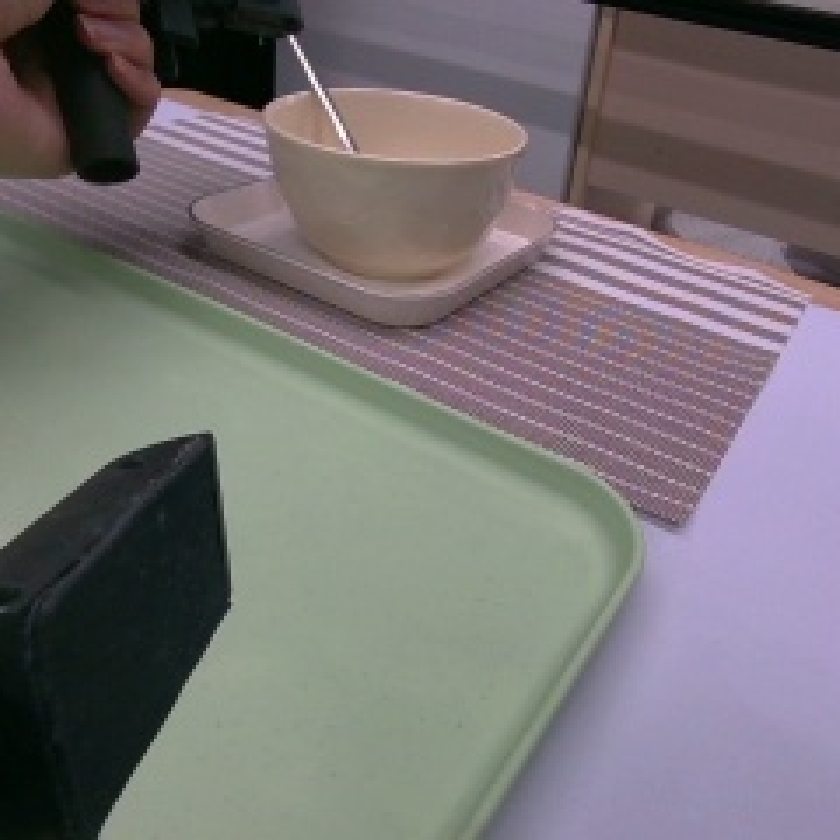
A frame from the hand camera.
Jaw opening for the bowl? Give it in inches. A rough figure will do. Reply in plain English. My estimate is 4in.
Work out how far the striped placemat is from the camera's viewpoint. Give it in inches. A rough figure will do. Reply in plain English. About 13in from the camera.
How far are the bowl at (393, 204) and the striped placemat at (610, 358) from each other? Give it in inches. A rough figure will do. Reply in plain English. 4in
